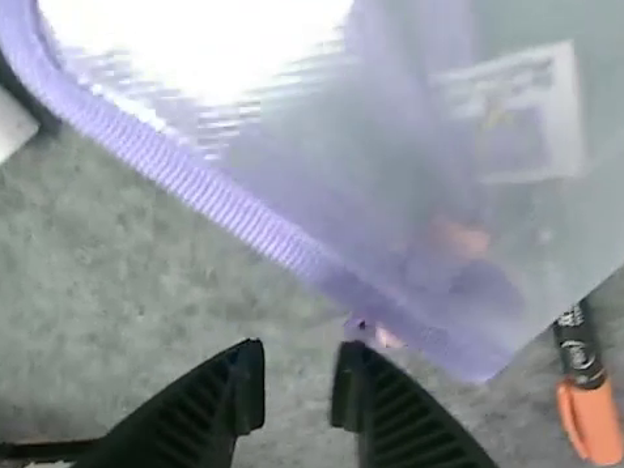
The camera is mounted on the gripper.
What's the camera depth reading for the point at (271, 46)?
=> 12.6cm
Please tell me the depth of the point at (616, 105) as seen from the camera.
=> 13.0cm
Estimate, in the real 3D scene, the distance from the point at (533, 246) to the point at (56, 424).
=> 19.0cm
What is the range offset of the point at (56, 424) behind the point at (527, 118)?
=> 9.7cm
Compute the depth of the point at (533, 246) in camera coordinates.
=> 15.3cm
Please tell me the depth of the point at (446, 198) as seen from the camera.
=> 14.8cm
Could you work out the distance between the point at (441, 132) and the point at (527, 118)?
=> 1.9cm
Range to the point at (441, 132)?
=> 13.8cm
